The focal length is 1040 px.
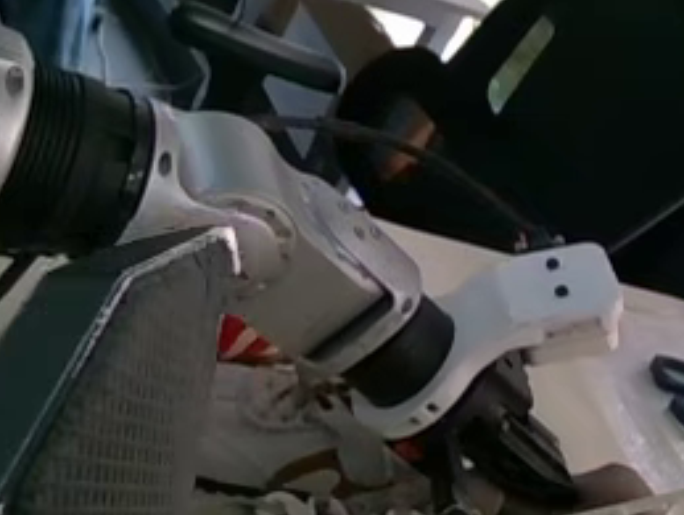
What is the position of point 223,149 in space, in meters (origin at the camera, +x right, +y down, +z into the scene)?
(-0.039, -0.037, 0.359)

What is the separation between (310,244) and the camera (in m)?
0.363

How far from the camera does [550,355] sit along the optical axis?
426 millimetres

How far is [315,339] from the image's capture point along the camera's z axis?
1.290 feet

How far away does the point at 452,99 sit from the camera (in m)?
1.273

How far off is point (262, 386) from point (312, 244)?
155 mm

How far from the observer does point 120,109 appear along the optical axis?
34.3 centimetres

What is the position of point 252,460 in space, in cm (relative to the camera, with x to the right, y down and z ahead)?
(-3.9, 9.1, 48.4)

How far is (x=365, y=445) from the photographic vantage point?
483mm

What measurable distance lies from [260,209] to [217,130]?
0.034 metres

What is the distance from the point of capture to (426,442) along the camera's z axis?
1.387 feet

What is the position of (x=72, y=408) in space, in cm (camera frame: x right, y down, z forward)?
(-1.7, 1.0, 7.0)

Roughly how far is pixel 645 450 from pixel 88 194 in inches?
17.68

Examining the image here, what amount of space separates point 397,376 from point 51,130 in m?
0.157

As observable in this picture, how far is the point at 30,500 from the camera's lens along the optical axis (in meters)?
0.065

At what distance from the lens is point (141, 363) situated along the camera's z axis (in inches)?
3.22
